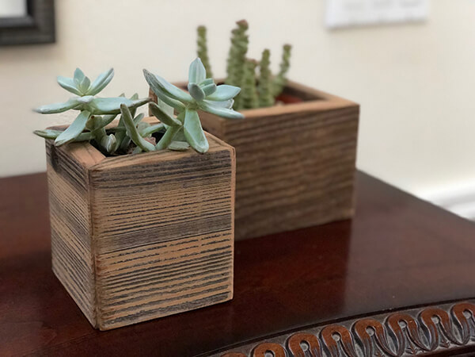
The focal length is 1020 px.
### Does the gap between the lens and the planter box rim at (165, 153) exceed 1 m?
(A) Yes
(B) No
B

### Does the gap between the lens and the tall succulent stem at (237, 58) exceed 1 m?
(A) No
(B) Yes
A

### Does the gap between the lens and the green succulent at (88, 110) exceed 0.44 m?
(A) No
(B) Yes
B

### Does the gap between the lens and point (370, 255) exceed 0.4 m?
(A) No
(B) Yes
B

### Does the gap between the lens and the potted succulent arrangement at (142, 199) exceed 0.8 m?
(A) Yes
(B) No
B

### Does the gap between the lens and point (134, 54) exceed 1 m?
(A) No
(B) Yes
A

